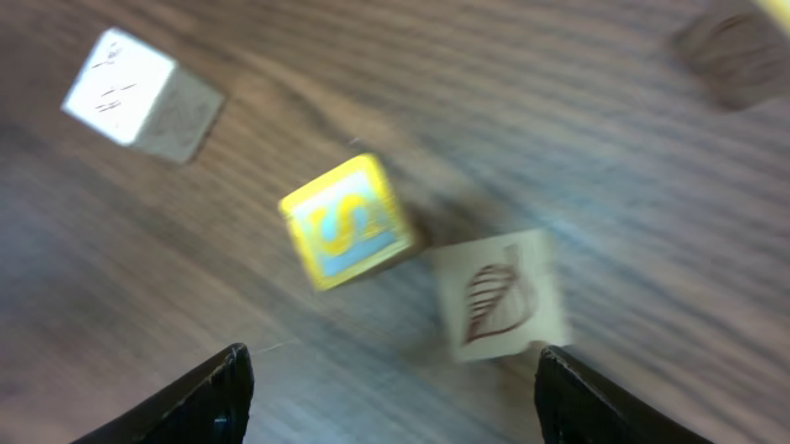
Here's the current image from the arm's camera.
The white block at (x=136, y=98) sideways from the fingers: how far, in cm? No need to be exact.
left by 8cm
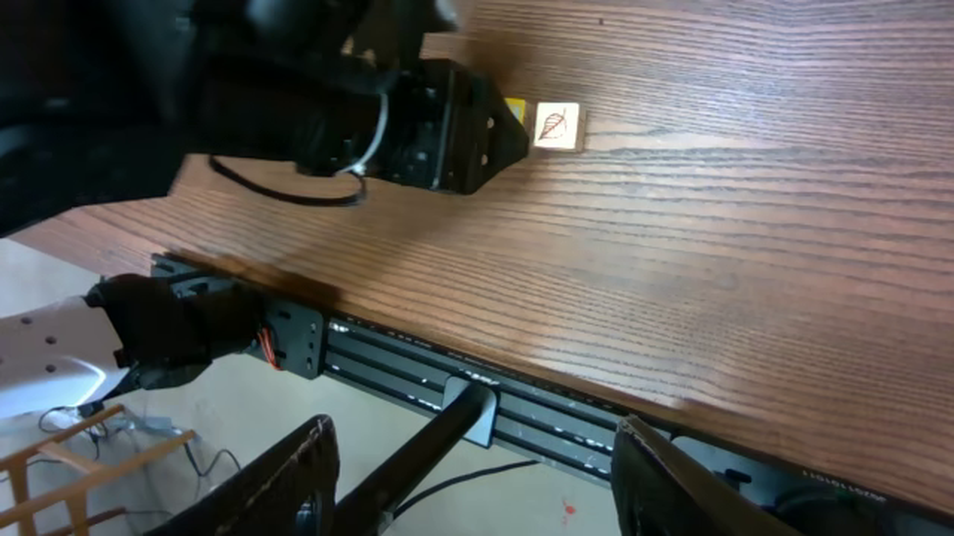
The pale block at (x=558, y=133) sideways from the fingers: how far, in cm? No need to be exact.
right by 6cm
